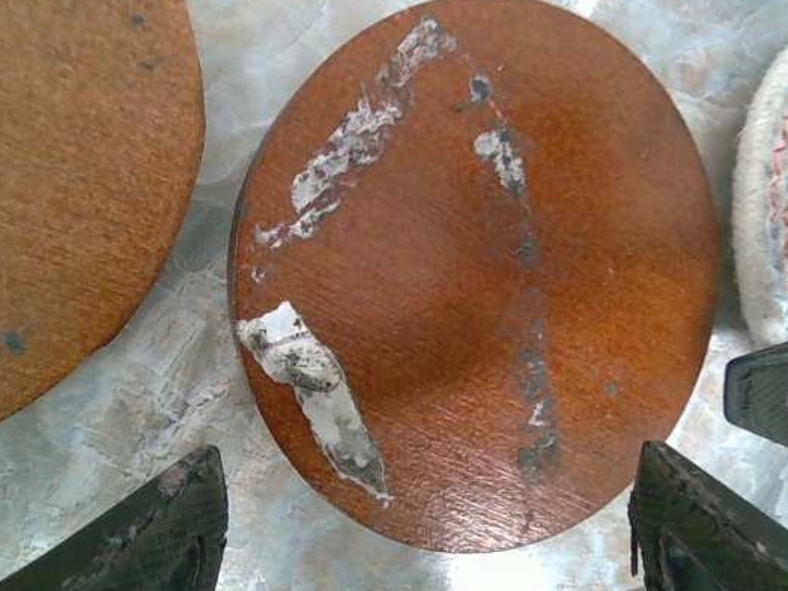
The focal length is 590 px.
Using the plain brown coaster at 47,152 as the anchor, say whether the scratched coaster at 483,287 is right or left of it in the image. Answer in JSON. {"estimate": "right"}
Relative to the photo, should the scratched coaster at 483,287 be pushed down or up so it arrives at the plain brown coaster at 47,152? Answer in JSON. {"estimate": "up"}
